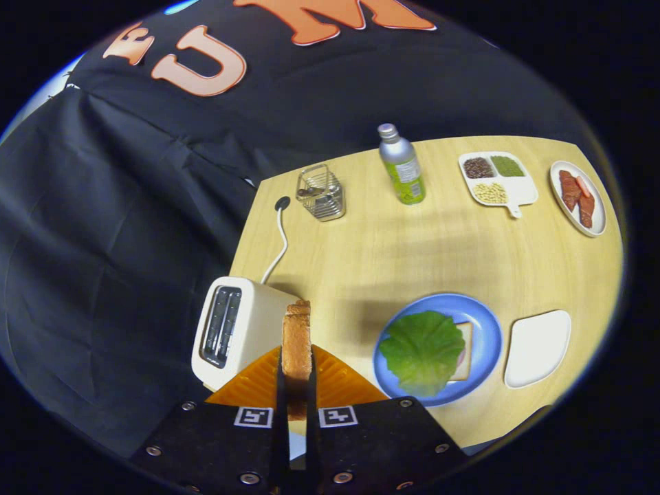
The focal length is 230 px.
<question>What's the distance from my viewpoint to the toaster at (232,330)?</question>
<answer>28.4 centimeters</answer>
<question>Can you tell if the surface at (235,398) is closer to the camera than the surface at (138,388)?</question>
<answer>yes</answer>
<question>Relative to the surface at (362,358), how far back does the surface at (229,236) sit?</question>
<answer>63.8 centimeters</answer>
